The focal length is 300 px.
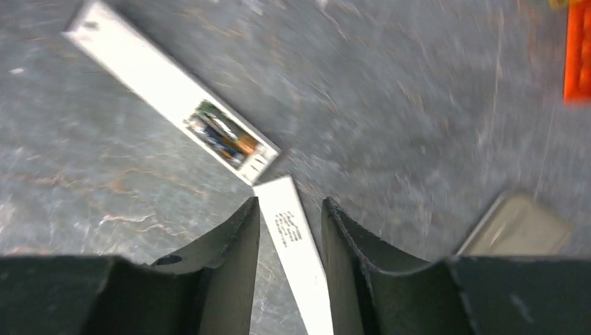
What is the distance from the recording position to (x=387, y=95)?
0.20 meters

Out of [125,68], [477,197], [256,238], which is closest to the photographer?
[256,238]

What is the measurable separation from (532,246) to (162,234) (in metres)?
0.26

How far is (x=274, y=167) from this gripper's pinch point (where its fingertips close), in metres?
0.07

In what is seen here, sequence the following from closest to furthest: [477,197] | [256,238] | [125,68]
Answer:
[256,238] < [125,68] < [477,197]

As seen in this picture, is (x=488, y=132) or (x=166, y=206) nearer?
(x=488, y=132)

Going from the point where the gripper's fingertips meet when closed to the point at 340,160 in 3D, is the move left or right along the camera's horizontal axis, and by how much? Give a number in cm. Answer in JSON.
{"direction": "right", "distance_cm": 3.4}

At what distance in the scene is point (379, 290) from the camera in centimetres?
5.1

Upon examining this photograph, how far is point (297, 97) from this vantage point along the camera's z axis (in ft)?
0.68

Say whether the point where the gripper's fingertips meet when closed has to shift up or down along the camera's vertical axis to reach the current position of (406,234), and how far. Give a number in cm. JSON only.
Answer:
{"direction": "down", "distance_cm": 3.1}

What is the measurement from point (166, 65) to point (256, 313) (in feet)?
0.63

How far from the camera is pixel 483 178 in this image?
210 millimetres

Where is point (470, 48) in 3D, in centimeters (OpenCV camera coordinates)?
(11.6, -7.8, 19.5)

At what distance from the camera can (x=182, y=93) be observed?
0.19 meters

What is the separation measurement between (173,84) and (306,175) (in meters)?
0.11

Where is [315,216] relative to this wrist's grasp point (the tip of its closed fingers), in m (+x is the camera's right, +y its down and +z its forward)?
(0.017, 0.018, 0.072)

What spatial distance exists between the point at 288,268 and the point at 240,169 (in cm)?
8.7

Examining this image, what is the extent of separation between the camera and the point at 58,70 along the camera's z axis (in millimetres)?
214

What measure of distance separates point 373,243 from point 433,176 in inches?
5.70

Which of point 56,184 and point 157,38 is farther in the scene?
point 56,184

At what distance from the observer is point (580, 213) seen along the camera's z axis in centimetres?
21.0

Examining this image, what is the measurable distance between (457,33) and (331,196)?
0.14m

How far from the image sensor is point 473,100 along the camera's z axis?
0.659 feet

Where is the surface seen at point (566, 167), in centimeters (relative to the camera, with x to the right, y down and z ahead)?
(18.7, 0.0, 20.5)

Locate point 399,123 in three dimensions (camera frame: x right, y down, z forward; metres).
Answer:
(0.073, -0.031, 0.207)

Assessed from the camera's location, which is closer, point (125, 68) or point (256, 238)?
point (256, 238)

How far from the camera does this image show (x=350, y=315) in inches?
3.04
